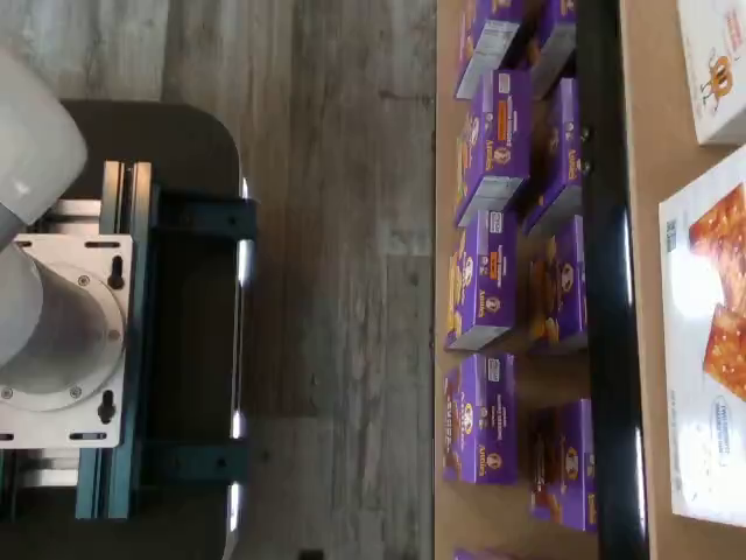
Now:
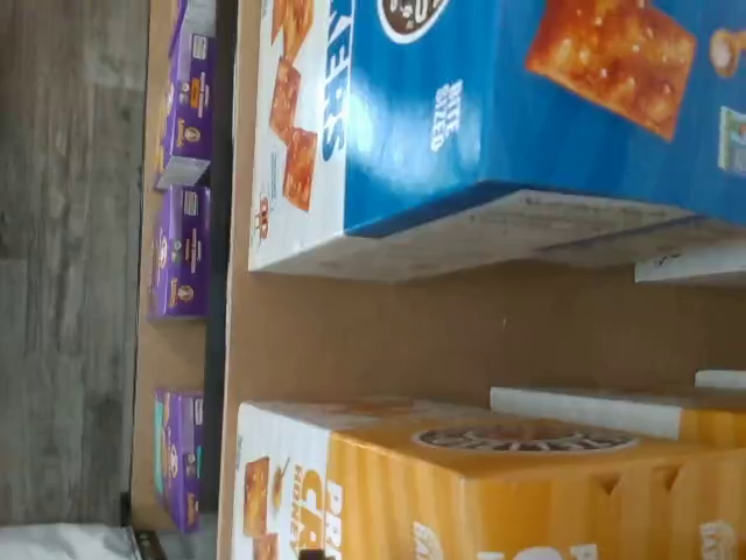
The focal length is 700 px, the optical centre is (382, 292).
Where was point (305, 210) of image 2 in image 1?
out of view
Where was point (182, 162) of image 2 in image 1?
[482, 329]
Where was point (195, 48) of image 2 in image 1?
[492, 223]
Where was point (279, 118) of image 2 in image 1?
[726, 370]
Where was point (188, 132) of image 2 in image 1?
[489, 301]
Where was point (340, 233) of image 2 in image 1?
out of view
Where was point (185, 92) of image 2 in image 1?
[485, 264]
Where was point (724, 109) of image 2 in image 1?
out of view
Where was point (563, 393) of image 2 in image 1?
out of view
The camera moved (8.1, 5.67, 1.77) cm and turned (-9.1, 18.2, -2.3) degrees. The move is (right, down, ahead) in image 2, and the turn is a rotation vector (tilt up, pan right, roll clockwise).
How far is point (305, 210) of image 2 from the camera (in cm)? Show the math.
Match in image 1: out of view, so can't triangulate
Depth: about 24.0 cm
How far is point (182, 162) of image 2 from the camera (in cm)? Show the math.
Match in image 1: (482, 329)
Lens distortion: small
With the camera's turn undone = (482, 329) rotated by (9.1, -18.2, 2.3) degrees = (258, 216)
Disparity in x = 258 - 182 = 76 px
Pixels from centre = 258 - 382 = -124 px
Depth = (focal length * move right - pixels from centre * move ahead) / disparity = (700 * 8.1 - (-124) * 1.77) / 76 = (5670 - (-219.48)) / 76 = 5889.48 / 76 = 77.5 cm
